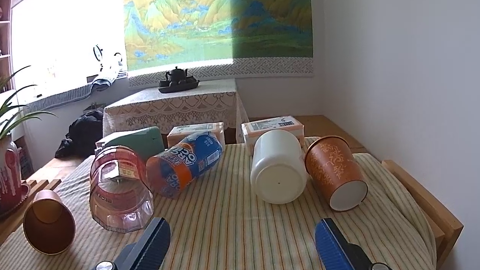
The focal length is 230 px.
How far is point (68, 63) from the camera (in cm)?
210.2
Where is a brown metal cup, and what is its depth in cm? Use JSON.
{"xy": [332, 166], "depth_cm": 26.9}
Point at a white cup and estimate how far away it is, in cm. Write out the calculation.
Location: (279, 176)
Opposite edges: (253, 163), (305, 171)
Apparent span = √((305 - 253)² + (171 - 163)²) = 53 px
Real span ≈ 6.5 cm
Distance from the camera = focal length · real span / apparent span = 230 · 6.5 / 53 = 28.2 cm
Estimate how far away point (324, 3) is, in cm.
140.7
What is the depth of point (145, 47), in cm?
157.3
